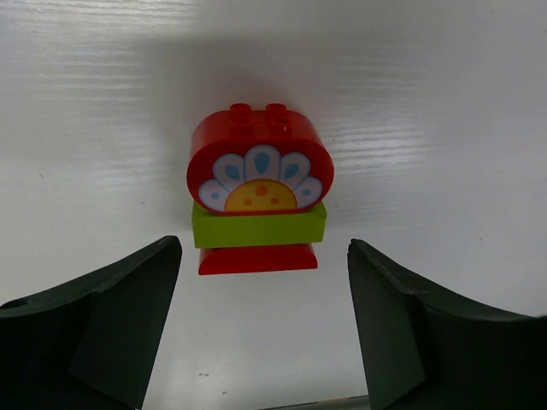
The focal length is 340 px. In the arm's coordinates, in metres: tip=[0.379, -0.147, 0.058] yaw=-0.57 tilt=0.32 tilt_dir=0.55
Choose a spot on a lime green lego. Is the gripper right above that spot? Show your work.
Lime green lego: at (215, 231)
Going straight down, the gripper lands at: (257, 230)
Offset right in the image: about -0.019 m
Offset up in the image: about 0.001 m
Image right, in the arm's axes = (cos(yaw), sin(yaw)) = (cos(-0.57), sin(-0.57)) = (0.842, -0.540)
Image up, in the arm's axes = (-sin(yaw), cos(yaw)) = (0.540, 0.842)
Move = offset right * image right + offset up * image up = -0.019 * (0.842, -0.540) + 0.001 * (0.540, 0.842) = (-0.015, 0.011) m
Goal = tip + move = (0.379, -0.147) + (-0.015, 0.011) = (0.364, -0.136) m
Distance to move = sqrt((-0.015)^2 + 0.011^2) = 0.019 m
Lined up (within 0.02 m)? 0.019 < 0.02, so yes
